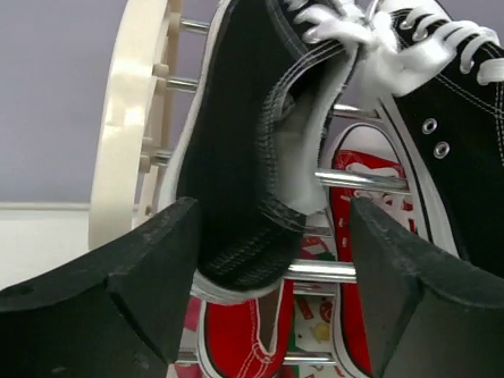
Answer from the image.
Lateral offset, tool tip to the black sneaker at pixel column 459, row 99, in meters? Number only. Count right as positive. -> 0.090
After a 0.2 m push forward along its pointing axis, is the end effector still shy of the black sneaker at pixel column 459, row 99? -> Nope
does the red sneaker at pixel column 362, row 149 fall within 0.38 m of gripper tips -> Yep
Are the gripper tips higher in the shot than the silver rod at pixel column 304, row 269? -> Yep
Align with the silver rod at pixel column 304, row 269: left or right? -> right
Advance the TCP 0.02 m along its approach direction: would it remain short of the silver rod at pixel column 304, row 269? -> Nope
